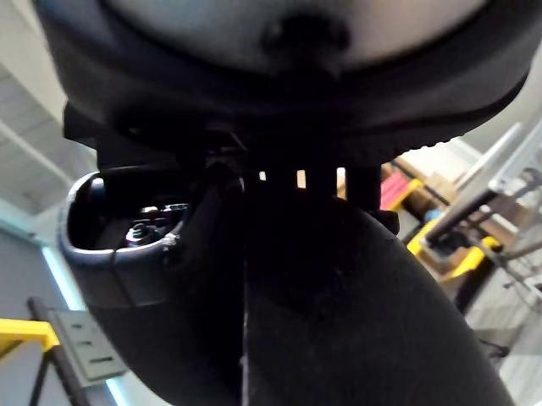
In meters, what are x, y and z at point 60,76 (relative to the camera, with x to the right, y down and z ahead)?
(-0.046, -0.028, 0.054)

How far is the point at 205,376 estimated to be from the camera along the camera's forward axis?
6.5cm

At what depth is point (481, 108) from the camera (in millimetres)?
60

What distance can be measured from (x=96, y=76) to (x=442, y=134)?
8.0 centimetres

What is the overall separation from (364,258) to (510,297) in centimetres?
171.8

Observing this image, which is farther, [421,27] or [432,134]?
[432,134]

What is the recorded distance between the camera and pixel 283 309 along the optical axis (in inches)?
2.14

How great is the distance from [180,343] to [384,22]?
79 mm

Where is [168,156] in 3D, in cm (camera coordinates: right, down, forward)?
(-3.0, -1.4, 7.1)

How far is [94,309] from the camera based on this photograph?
0.059m

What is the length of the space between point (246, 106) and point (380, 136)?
34mm

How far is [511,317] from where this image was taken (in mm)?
1161

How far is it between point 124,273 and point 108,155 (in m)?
0.037

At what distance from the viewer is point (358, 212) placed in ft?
0.255

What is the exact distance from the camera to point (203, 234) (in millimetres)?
61

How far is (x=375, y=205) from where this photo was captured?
0.111 metres

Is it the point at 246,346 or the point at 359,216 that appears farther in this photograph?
the point at 359,216

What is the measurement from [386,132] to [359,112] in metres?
0.011

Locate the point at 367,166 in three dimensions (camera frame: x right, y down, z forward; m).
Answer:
(0.026, -0.012, 0.073)

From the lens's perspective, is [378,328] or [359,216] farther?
[359,216]

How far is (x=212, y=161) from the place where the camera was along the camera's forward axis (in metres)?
0.071
